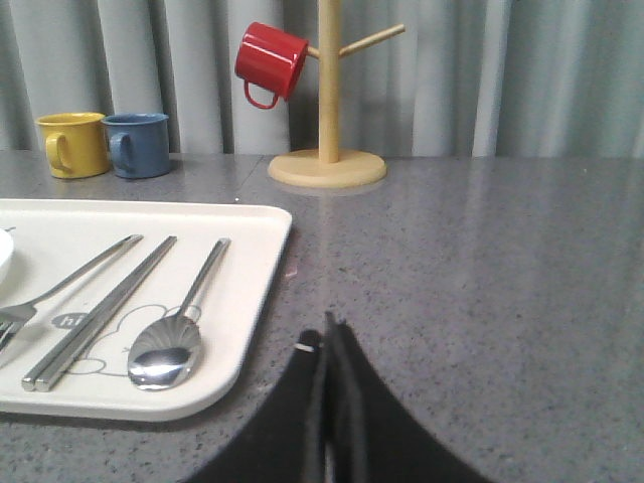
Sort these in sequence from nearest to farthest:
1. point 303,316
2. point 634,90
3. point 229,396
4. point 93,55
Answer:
1. point 229,396
2. point 303,316
3. point 634,90
4. point 93,55

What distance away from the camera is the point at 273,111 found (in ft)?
2.282

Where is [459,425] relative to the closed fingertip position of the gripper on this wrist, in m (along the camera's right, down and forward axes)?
(0.061, 0.058, 0.112)

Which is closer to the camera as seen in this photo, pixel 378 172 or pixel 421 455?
pixel 421 455

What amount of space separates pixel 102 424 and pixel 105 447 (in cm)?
1.6

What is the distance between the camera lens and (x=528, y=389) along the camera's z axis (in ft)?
0.822

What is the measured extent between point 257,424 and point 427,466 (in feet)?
0.086

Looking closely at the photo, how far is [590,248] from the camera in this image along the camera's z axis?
0.411 m

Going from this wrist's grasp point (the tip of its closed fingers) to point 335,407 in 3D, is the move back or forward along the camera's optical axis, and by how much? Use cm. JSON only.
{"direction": "back", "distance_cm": 3.0}

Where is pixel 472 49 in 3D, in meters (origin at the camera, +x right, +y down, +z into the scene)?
(0.200, -0.235, 0.651)

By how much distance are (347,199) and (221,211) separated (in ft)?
0.456

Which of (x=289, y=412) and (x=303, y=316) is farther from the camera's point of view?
(x=303, y=316)

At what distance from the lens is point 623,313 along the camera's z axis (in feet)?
1.039

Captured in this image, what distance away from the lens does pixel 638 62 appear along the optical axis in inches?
25.01

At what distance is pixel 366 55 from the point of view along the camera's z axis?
2.171ft

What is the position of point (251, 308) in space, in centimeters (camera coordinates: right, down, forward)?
(-4.4, 5.1, 32.0)

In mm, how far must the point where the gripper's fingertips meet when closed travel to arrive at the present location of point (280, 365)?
160

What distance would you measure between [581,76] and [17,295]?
2.191ft

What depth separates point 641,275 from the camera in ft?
1.198

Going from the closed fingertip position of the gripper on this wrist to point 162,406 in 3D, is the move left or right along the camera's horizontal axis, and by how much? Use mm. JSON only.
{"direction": "left", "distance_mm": 72}

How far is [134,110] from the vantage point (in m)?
0.701

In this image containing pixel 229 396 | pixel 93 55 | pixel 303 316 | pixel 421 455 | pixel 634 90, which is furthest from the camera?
pixel 93 55

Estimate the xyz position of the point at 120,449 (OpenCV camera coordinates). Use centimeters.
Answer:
(-8.6, 9.5, 21.7)

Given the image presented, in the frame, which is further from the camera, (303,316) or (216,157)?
(216,157)

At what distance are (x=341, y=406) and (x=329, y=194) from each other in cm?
46.9

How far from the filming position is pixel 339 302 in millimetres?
329

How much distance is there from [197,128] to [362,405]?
67.5 centimetres
